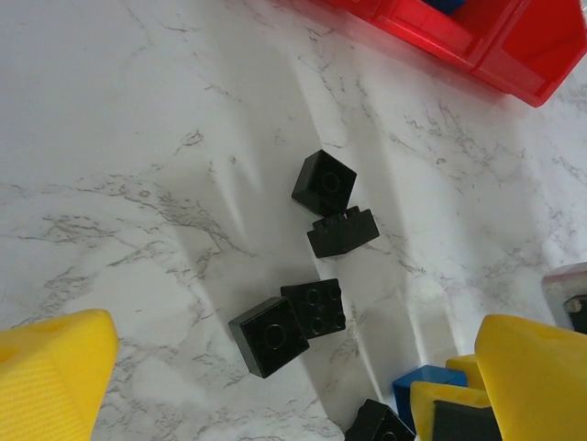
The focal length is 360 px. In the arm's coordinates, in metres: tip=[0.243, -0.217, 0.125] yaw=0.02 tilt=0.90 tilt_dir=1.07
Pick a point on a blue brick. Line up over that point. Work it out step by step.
Blue brick: pixel (404, 392)
Where the gripper would land: (182, 315)
Offset right in the picture: about 0.149 m
Offset up in the picture: about -0.051 m
Picture right, in the arm's axes = (cos(yaw), sin(yaw)) = (cos(0.02), sin(0.02)) = (1.000, 0.020)
Picture up, in the arm's axes = (-sin(yaw), cos(yaw)) = (-0.020, 1.000)
Move = offset right * picture right + offset up * picture up = 0.149 * (1.000, 0.020) + (-0.051) * (-0.020, 1.000) = (0.150, -0.048) m
Goal = tip + move = (0.243, -0.217) + (0.150, -0.048) = (0.393, -0.265) m
Length of the move = sqrt(0.150^2 + (-0.048)^2) = 0.157 m
Lined up before moving (within 0.02 m)? 0.157 >= 0.02, so no
